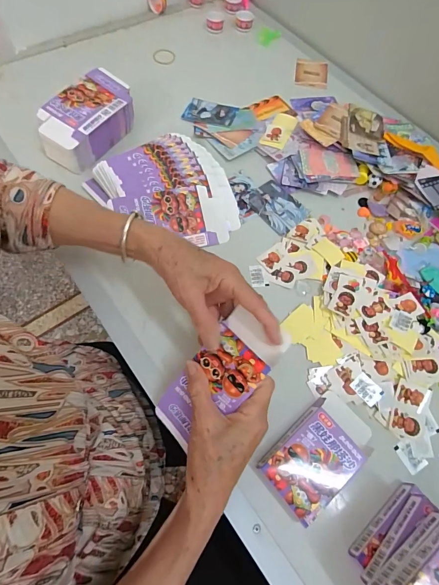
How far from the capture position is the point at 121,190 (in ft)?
1.425

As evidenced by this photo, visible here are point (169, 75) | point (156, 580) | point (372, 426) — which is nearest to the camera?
point (156, 580)

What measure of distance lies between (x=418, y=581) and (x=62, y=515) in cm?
26.7

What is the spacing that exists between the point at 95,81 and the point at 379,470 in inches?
25.45

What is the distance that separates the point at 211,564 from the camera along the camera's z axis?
0.468 meters

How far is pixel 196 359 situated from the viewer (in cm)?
31.4

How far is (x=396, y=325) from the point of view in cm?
38.3

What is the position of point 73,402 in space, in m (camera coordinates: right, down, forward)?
(-0.126, 0.096, 0.279)

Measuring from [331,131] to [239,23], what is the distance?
14.44 inches

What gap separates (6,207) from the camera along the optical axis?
310 mm

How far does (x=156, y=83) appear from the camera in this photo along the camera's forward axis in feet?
2.006

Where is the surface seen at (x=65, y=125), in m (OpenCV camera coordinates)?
(-0.215, -0.235, 0.460)

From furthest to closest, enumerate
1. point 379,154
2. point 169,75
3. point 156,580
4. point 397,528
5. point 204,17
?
point 204,17 → point 169,75 → point 379,154 → point 397,528 → point 156,580

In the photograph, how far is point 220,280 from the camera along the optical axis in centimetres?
29.7

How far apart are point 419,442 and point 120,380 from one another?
14.30 inches

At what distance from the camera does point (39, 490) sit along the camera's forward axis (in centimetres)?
23.4

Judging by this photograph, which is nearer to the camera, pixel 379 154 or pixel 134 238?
pixel 134 238

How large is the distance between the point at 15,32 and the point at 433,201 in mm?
883

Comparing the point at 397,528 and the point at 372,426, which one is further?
the point at 372,426

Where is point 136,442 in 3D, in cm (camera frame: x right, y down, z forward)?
(-9.5, 17.3, 36.7)

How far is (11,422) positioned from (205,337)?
159 mm

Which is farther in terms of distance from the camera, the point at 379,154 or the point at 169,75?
the point at 169,75

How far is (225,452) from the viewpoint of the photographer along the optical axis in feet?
0.866
